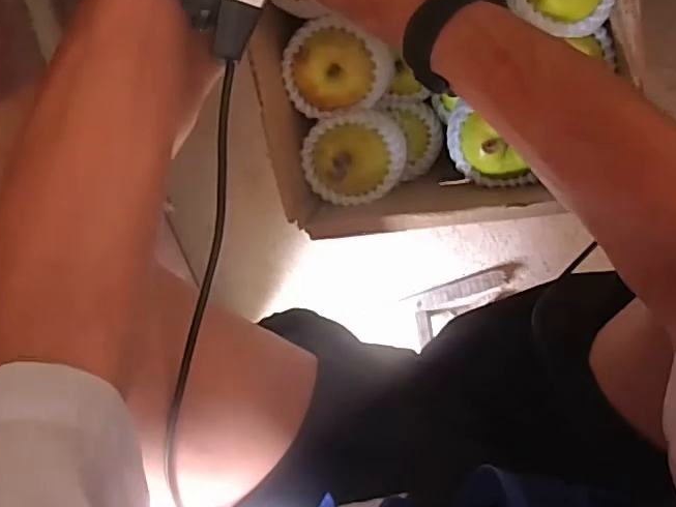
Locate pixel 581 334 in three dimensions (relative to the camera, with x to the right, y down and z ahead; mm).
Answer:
(167, 56, 413)

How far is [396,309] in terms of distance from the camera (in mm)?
750

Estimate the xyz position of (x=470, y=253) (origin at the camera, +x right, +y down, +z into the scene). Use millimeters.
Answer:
(152, 0, 722)

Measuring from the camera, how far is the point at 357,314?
747 millimetres

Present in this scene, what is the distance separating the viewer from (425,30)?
333 millimetres

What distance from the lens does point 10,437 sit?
209 millimetres

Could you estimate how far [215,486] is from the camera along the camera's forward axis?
0.389m

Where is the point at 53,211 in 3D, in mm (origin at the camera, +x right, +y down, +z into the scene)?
(-123, -18, 255)

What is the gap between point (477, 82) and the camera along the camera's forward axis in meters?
0.316

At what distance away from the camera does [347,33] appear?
45.9 centimetres

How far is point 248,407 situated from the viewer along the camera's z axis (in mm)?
391

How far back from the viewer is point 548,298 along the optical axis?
454mm
